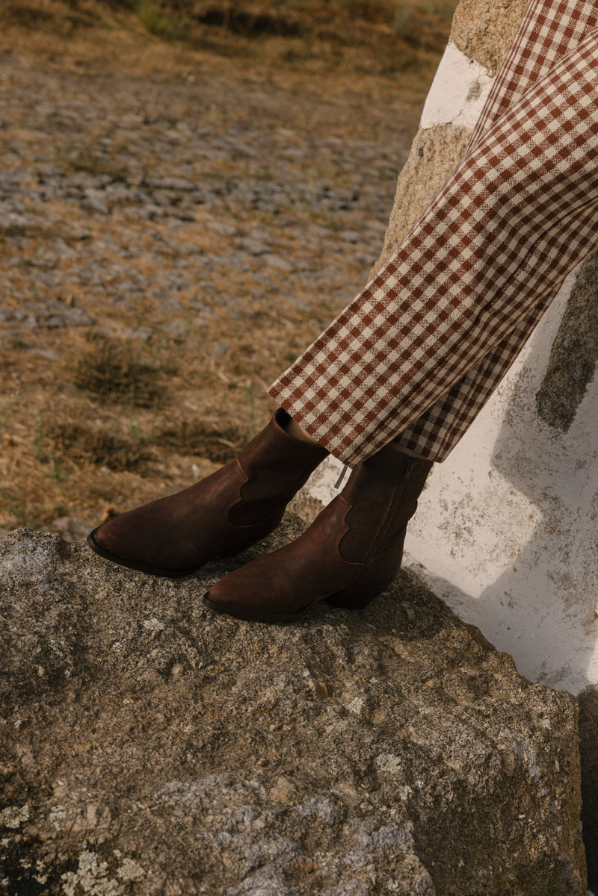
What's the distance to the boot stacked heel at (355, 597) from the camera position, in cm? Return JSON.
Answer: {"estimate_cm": 153.6}
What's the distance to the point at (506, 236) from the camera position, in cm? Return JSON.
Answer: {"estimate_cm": 134.8}
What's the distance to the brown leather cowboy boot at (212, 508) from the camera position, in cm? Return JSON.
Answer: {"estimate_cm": 150.2}
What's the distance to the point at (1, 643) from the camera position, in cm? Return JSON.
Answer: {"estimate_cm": 134.6}
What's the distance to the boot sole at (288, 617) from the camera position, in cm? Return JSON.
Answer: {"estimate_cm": 147.3}
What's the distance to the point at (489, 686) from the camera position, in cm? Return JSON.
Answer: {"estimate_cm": 149.4}
